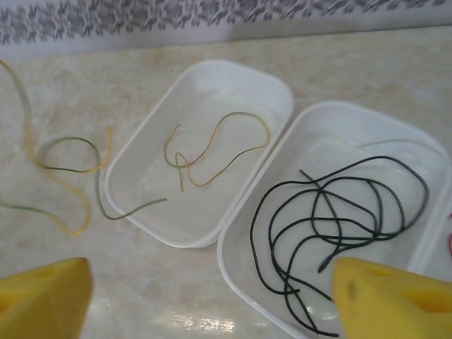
For this frame, decide whether the end effector is aligned with the white tray @ (215, 88) to within 1 cm.
A. No
B. Yes
A.
Work out how far the white tray @ (215, 88) is from the camera's viewpoint.
A. 44.9 cm
B. 26.8 cm
A.
